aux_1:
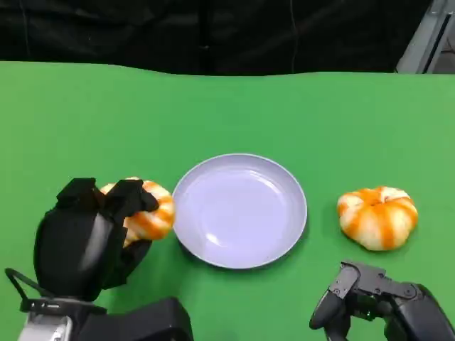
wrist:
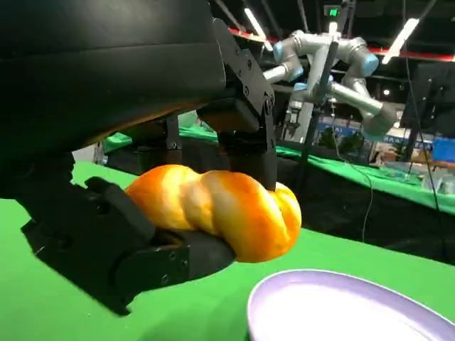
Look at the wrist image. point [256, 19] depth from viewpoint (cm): 474
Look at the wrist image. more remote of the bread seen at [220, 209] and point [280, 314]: point [280, 314]
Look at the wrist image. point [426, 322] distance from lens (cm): 26
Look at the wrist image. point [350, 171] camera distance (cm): 92
